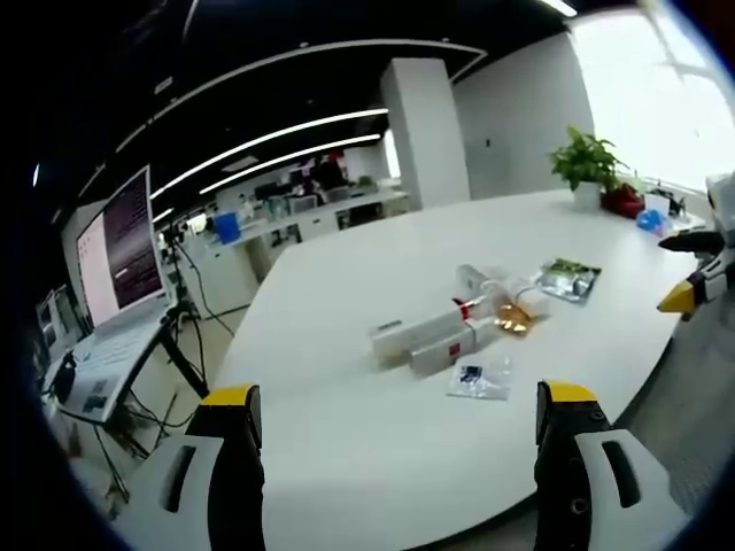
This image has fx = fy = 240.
Query: How much farther than the white table near (345, 459) is the white tube near (488, 285) from the camera, in centimetres? No need to be exact.
Result: about 18 cm
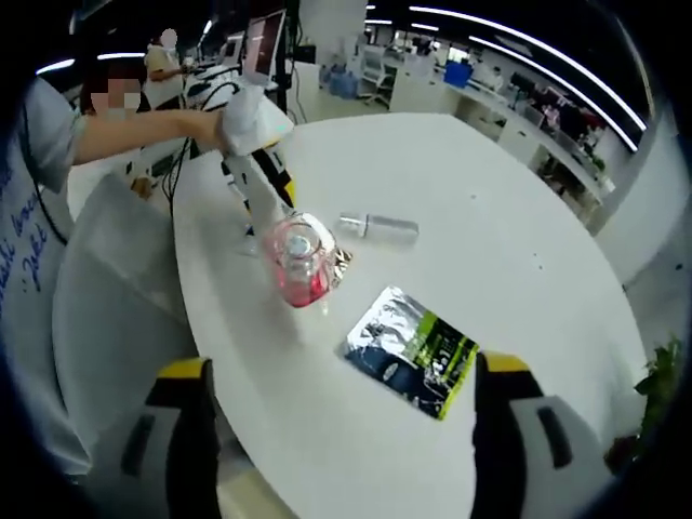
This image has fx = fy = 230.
Query: How much farther than the pink bottle near (300, 265) is point (295, 444) from the camera, in centimetres? No need to be exact.
Result: about 5 cm
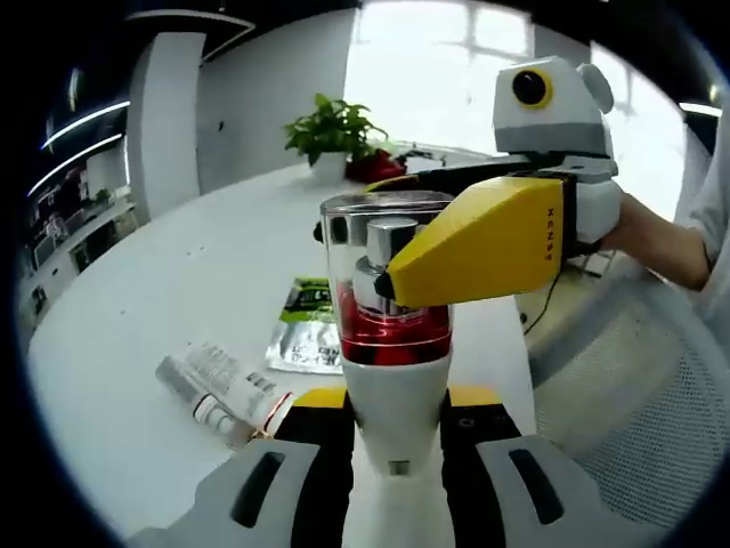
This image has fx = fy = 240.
Query: How much farther than point (516, 155) is point (397, 166) from the camera, in centimetres? No need to be exact.
Result: about 73 cm
